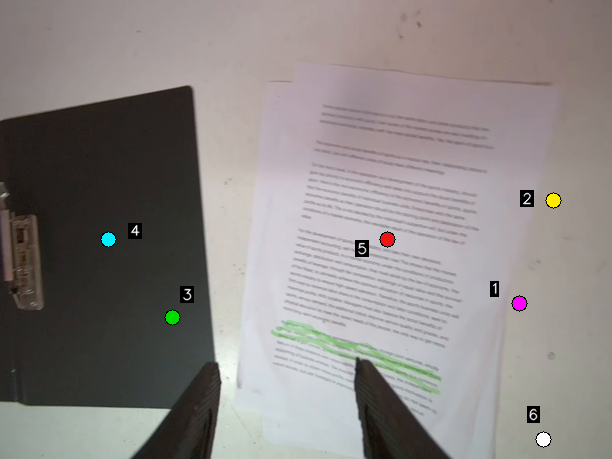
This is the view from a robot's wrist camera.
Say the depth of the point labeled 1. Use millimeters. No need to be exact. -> 228 millimeters.
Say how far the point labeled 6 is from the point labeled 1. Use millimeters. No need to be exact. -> 106 millimeters.
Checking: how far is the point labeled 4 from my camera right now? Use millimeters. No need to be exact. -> 257 millimeters.
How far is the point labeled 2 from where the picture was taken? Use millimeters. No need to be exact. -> 224 millimeters.
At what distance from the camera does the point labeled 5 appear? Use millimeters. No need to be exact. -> 235 millimeters.
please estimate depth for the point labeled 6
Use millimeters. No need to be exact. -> 229 millimeters.
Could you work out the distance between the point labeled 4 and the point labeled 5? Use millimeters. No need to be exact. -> 282 millimeters.
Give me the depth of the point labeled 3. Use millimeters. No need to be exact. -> 254 millimeters.
